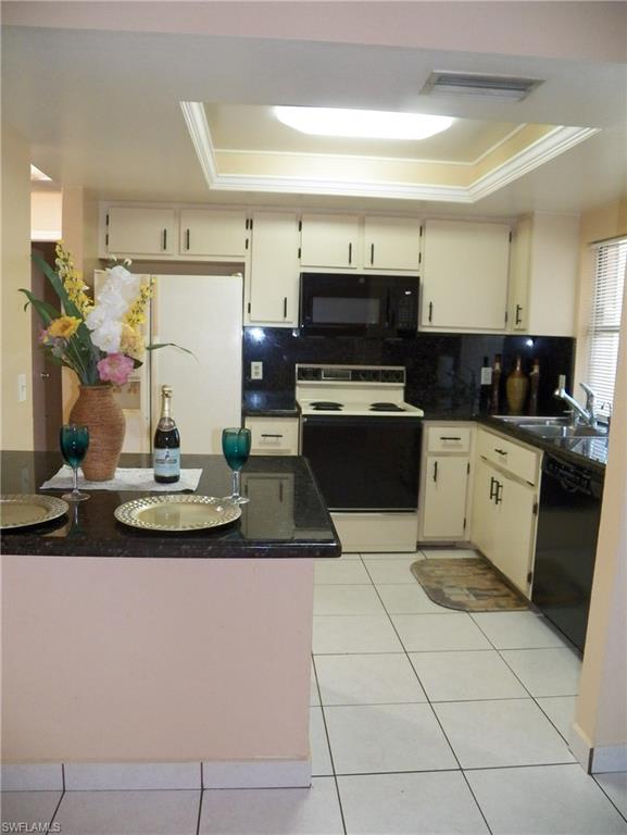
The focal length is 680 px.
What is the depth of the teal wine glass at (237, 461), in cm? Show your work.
Edge pixels: (238, 428), (238, 504)
True size ≈ 22.0 cm
Size in pixels = 504 − 428 = 76 px
Depth = focal length × true size ÷ size in pixels = 680 × 22.0 ÷ 76 = 196.8 cm
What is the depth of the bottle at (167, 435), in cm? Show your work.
Edge pixels: (166, 386), (166, 484)
True size ≈ 32.1 cm
Size in pixels = 484 − 386 = 98 px
Depth = focal length × true size ÷ size in pixels = 680 × 32.1 ÷ 98 = 222.7 cm
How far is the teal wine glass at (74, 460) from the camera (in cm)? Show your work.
Edge pixels: (73, 425), (73, 501)
True size ≈ 22.3 cm
Size in pixels = 501 − 425 = 76 px
Depth = focal length × true size ÷ size in pixels = 680 × 22.3 ÷ 76 = 199.5 cm
